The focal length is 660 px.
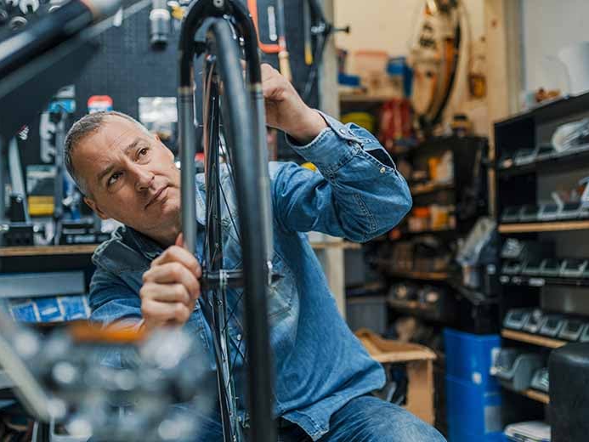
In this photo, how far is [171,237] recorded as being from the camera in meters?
1.41

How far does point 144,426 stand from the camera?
2.20 feet

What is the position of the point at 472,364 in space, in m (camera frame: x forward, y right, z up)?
(3.57, 0.95, -0.76)

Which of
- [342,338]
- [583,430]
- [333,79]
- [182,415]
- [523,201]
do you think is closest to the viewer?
[182,415]

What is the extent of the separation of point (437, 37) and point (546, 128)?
2145 mm

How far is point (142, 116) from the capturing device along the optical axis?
2648 millimetres

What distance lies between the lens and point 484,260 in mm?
3726

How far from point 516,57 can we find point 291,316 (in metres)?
3.22

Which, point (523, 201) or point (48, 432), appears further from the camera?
point (523, 201)

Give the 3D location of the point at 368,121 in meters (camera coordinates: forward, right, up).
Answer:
(5.63, 0.62, 0.84)

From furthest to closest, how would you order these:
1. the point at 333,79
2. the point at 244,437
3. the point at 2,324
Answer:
the point at 333,79
the point at 244,437
the point at 2,324

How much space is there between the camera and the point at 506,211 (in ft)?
11.5

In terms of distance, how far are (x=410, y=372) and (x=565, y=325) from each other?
0.73 meters

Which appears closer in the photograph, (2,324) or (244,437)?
(2,324)

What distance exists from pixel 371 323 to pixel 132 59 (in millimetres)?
2464

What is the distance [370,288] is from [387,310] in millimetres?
1020

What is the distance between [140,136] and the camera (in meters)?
1.32

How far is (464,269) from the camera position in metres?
3.94

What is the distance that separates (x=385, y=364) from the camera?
2895mm

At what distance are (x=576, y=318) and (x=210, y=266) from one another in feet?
8.00

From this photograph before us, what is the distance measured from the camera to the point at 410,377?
3.02 meters

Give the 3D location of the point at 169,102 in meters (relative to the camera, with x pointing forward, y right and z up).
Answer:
(2.71, -0.51, 0.49)
